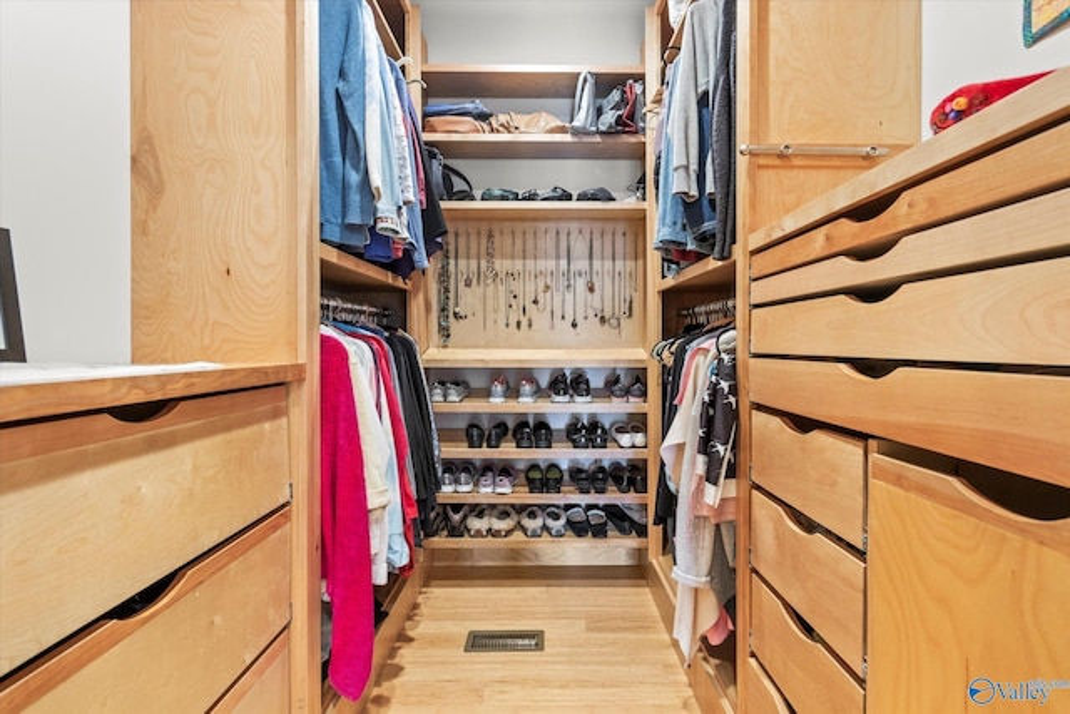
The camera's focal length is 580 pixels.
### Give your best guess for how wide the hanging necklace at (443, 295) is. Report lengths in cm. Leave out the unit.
4.6

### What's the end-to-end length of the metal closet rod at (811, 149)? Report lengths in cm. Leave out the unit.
37.1

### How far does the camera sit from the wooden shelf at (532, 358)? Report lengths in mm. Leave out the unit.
2457

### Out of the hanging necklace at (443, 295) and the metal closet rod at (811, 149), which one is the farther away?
hanging necklace

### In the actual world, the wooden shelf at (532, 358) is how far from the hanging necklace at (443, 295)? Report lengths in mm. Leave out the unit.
546

